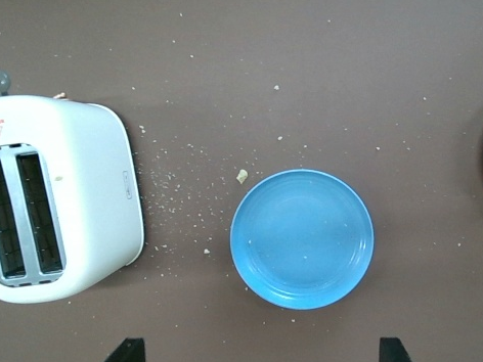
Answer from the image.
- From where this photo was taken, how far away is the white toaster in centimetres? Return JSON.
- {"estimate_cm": 40.3}
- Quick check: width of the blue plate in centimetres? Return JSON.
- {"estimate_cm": 19.6}
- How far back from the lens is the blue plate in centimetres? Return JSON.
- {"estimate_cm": 56.3}
